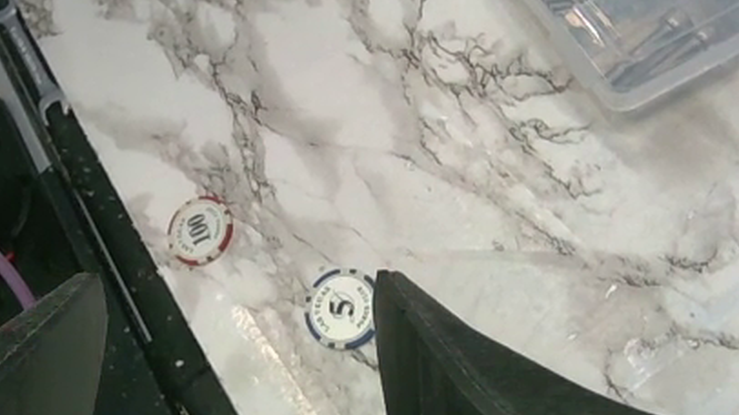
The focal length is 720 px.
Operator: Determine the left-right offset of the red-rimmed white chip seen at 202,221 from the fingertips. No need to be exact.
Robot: For the red-rimmed white chip seen at 202,221: 3 cm to the left.
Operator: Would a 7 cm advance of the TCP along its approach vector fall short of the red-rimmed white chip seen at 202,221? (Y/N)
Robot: Y
